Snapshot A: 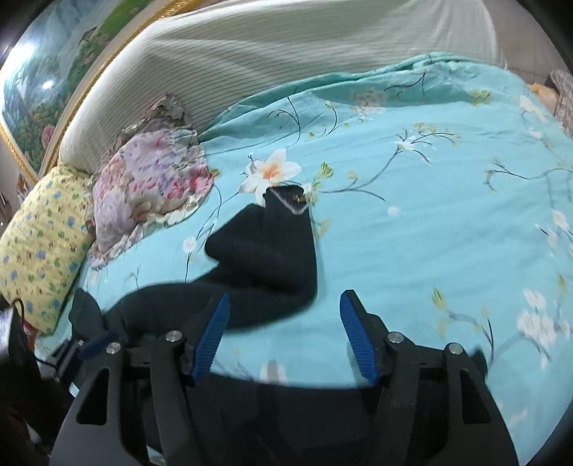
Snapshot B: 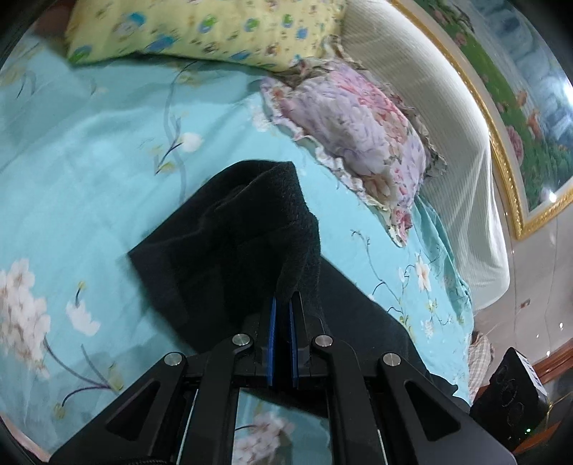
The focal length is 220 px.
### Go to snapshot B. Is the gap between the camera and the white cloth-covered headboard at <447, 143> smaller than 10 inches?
no

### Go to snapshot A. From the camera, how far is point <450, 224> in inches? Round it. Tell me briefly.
Looks like 6 inches.

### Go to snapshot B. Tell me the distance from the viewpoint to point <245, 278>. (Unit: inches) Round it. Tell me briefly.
I'd say 5 inches.

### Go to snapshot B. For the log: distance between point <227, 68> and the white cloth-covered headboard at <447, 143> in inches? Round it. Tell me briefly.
It comes to 22 inches.

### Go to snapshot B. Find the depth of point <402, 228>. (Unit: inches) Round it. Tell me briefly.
It's about 20 inches away.

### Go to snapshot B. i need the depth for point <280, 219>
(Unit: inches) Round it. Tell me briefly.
5 inches.

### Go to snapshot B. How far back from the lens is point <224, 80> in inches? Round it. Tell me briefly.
Somewhere near 11 inches.

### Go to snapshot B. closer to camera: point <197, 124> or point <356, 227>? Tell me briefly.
Point <197, 124>, it seems.

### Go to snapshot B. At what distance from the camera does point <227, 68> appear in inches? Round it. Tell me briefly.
Point <227, 68> sits about 11 inches away.

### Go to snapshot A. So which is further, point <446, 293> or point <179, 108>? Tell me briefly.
Point <179, 108>, it's more distant.

